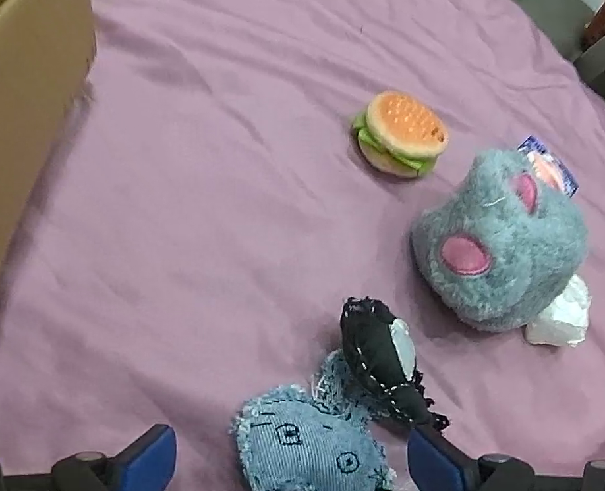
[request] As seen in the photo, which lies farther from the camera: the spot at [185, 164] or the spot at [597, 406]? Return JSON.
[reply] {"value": "spot at [597, 406]"}
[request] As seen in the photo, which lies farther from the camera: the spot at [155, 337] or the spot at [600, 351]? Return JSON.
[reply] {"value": "spot at [600, 351]"}
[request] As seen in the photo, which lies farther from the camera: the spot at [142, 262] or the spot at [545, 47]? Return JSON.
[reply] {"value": "spot at [545, 47]"}
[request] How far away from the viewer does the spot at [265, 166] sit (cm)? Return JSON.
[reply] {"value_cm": 22.8}
